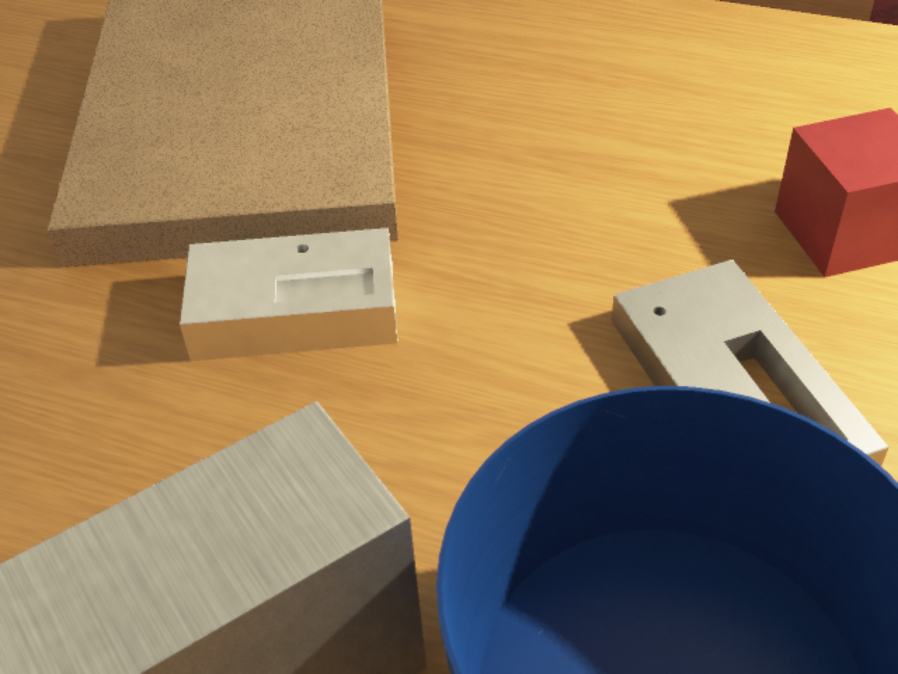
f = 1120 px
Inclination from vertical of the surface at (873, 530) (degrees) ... 6
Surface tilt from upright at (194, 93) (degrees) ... 90
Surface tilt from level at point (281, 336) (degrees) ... 90
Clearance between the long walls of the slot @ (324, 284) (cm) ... 1.8
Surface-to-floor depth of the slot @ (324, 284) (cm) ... 0.3
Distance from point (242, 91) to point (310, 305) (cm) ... 17.9
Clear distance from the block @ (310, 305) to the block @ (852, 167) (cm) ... 19.8
